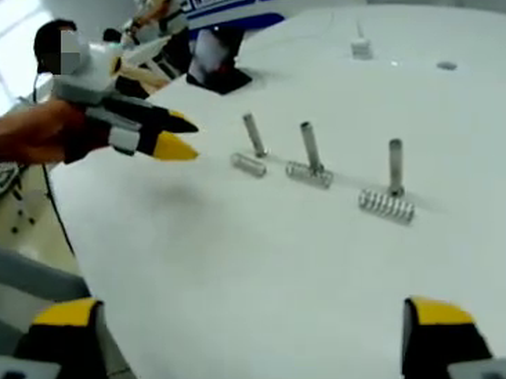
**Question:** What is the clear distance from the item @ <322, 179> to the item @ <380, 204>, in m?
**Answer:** ~0.04 metres

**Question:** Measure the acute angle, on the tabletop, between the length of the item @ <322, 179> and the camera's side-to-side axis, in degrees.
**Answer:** ~43°

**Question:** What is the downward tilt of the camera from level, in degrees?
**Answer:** ~39°

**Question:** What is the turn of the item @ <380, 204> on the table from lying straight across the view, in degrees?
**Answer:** ~42°

